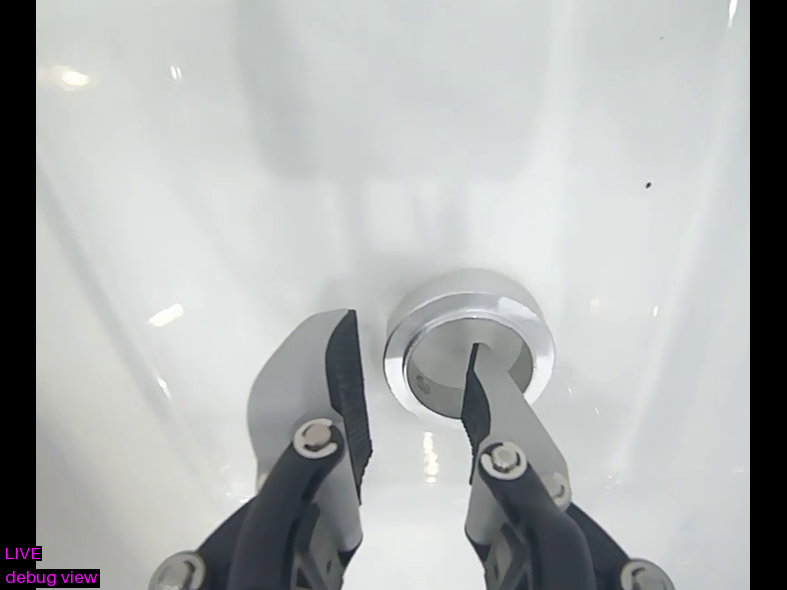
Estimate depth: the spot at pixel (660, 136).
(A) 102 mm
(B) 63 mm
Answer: A
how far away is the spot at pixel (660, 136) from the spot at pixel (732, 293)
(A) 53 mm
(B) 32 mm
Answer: A
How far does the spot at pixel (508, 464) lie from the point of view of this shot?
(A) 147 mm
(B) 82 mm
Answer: B
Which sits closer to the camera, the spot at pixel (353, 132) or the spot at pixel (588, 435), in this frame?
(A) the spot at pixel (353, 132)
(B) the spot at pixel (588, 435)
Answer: A
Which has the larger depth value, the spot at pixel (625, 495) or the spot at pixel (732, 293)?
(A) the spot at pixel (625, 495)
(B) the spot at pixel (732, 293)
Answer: A
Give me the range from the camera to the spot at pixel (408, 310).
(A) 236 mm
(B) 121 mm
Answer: B
